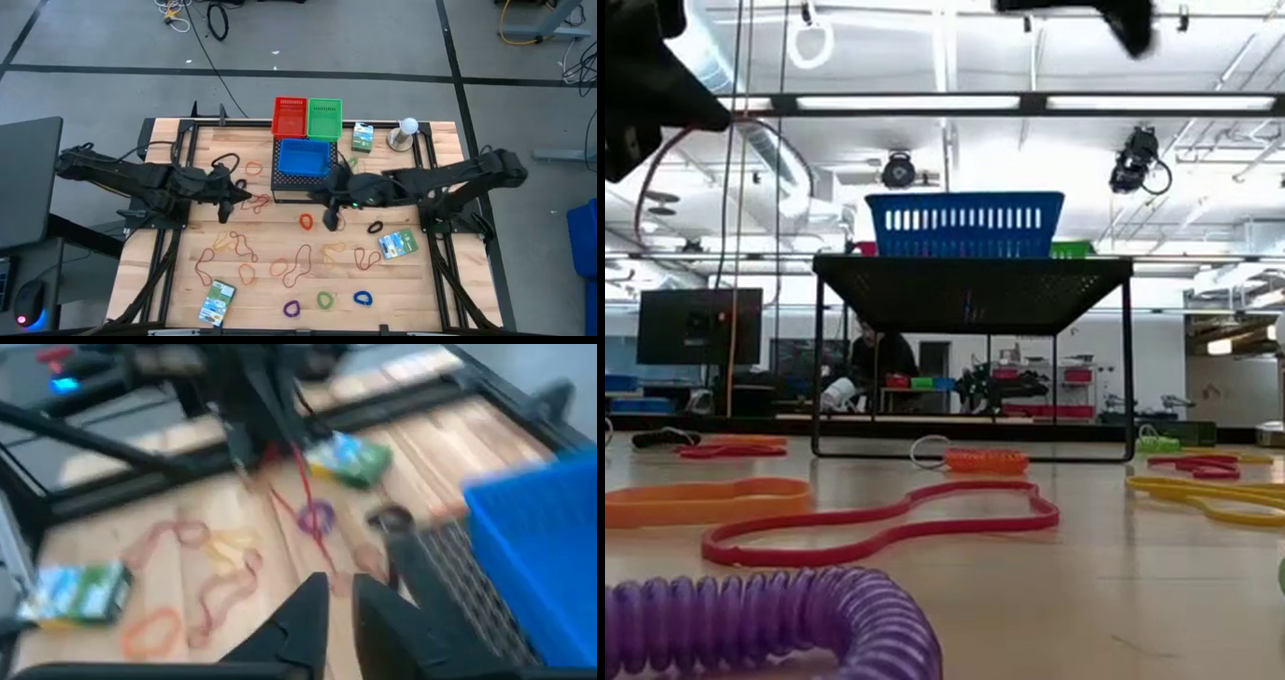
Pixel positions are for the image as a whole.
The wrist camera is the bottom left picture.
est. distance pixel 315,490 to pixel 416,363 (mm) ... 385
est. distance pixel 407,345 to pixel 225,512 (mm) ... 2539
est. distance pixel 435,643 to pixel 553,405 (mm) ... 623
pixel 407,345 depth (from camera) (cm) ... 263.7
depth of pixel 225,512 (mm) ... 543
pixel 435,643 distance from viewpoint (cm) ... 6.4
